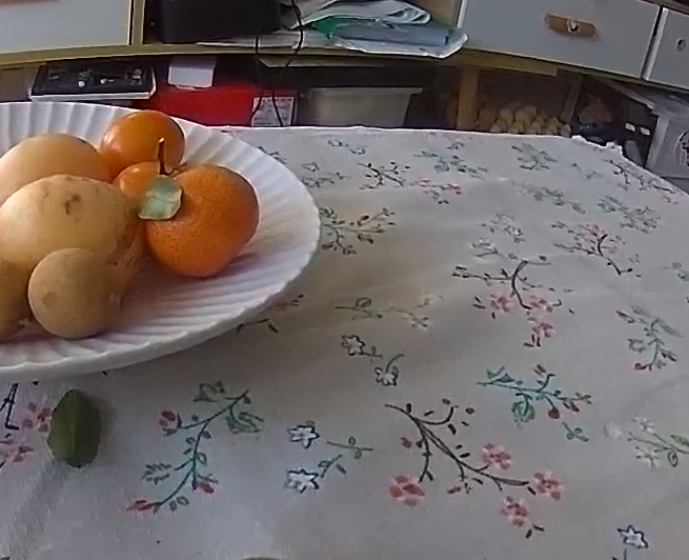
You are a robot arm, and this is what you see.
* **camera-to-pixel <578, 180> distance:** 19.1 inches.
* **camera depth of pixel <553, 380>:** 10.9 inches.
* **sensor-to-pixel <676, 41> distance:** 59.5 inches.
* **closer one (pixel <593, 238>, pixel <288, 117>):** Pixel <593, 238>.
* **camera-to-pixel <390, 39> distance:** 48.0 inches.
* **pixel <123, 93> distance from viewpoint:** 43.2 inches.
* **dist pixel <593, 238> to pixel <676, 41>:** 52.9 inches.
